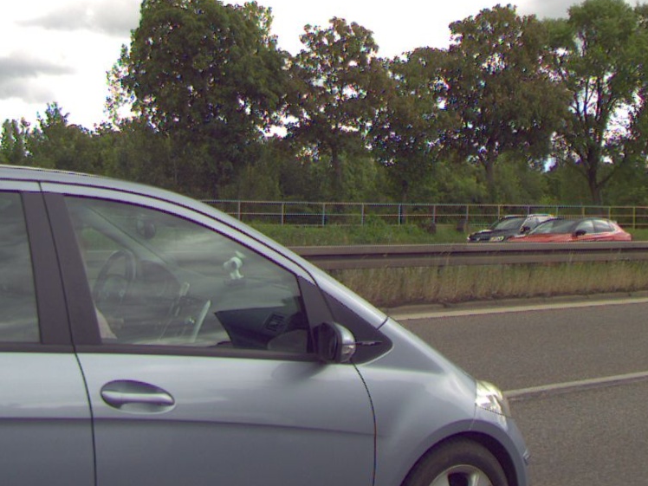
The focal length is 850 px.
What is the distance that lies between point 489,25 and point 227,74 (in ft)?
53.6

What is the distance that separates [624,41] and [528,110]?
791 cm

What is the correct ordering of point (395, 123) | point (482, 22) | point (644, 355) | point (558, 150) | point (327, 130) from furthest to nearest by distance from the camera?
point (558, 150), point (482, 22), point (395, 123), point (327, 130), point (644, 355)

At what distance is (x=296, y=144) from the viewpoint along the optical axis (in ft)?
148

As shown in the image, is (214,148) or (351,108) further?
(351,108)

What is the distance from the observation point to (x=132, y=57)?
3682 centimetres

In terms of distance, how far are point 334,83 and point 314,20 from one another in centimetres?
310

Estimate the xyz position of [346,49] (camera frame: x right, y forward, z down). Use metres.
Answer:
(0.96, 39.58, -8.60)

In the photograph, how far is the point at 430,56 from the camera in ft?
149

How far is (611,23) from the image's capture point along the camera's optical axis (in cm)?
4995

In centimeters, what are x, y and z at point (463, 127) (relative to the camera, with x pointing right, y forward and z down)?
(728, 4664, -593)

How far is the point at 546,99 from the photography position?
145 feet

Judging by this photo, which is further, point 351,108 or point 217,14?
point 351,108

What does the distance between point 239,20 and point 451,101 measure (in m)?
13.2

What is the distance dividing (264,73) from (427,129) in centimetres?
962

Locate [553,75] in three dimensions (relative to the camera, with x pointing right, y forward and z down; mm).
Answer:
(12144, 47466, -8684)

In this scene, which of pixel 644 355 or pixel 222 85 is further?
pixel 222 85

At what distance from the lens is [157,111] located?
38.2 metres

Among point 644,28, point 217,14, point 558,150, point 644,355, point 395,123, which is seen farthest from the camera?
point 558,150

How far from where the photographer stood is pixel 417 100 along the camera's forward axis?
138ft

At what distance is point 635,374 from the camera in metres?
7.60

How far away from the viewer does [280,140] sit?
4424 centimetres

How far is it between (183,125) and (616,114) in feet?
95.3
